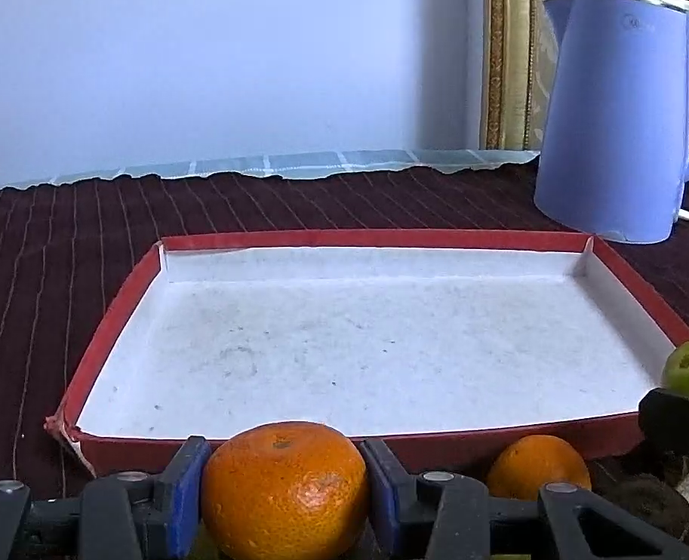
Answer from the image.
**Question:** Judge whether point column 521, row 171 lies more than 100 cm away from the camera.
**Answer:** no

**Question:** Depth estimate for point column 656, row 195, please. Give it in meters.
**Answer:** Approximately 0.469 m.

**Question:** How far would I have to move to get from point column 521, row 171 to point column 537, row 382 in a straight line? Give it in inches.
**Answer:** 15.4 in

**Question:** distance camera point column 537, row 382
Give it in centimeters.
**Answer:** Looks like 29.6 cm.

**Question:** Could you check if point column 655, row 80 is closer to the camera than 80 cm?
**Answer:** yes

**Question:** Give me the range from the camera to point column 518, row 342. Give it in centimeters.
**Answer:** Roughly 32.9 cm from the viewpoint.

